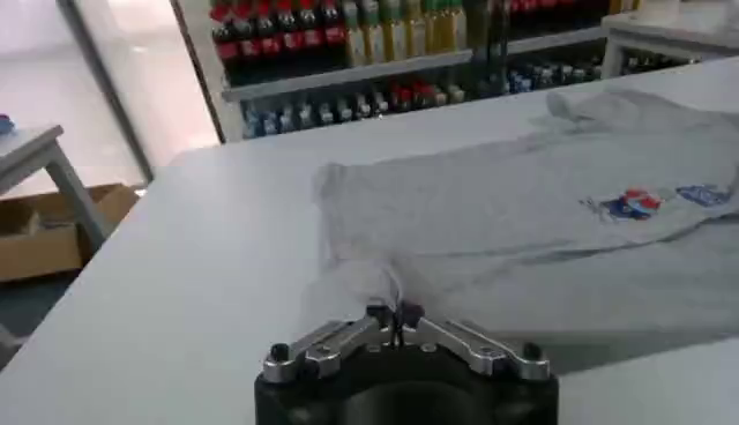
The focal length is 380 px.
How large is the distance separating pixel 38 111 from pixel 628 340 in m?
2.465

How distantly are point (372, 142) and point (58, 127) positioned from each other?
2.897 feet

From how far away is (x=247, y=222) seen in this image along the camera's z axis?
0.437 metres

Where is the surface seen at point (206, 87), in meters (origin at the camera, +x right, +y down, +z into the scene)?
(-0.521, -0.412, 1.200)

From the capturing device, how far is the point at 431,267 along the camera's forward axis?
0.320 meters

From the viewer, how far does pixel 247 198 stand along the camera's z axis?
1.595ft

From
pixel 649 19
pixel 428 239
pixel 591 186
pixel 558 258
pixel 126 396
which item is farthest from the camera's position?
pixel 649 19

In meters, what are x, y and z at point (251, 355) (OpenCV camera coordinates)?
(-0.087, 0.101, 0.278)

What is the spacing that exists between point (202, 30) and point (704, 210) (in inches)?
54.35

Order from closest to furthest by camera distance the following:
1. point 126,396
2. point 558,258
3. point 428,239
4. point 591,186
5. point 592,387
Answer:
point 592,387 → point 126,396 → point 558,258 → point 428,239 → point 591,186

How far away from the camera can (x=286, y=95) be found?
1.541m

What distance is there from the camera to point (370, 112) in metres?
1.432

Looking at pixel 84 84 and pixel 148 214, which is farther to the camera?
pixel 84 84

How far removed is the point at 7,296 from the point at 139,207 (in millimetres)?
1801

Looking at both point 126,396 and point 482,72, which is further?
point 482,72

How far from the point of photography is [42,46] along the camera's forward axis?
170.8cm

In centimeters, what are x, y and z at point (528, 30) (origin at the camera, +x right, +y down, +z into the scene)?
(57.4, -68.0, 137.6)

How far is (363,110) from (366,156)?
927 mm

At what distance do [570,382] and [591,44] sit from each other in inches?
68.44

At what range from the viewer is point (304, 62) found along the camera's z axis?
52.35 inches

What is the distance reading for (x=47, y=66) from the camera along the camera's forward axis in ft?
5.740

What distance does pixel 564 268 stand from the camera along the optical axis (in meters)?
0.302

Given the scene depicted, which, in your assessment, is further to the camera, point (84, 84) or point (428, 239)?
point (84, 84)
